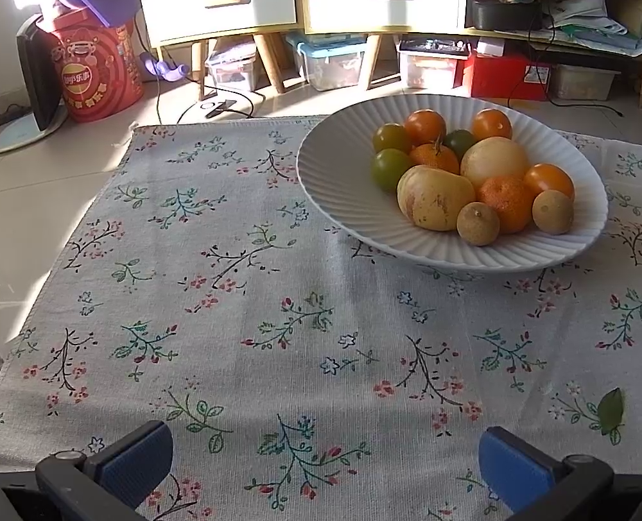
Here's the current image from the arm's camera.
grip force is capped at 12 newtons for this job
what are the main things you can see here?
a plate of produce, floral cloth, storage boxes, red tub
camera-to-spot at (456, 11) minus camera-to-spot at (239, 278)? I need it in centimetres. Answer in a sentence.
It's 75.0 centimeters deeper.
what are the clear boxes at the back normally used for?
they're used for storing odds and ends and keeping them tidy.
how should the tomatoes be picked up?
gently, with a light grip so they don't get squashed
Estimate the distance from the camera to the cloth near (277, 277). I need it in centimetres. Answer in a sentence.
That's 27.9 centimeters.
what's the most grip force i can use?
you can use up to 12 newtons.
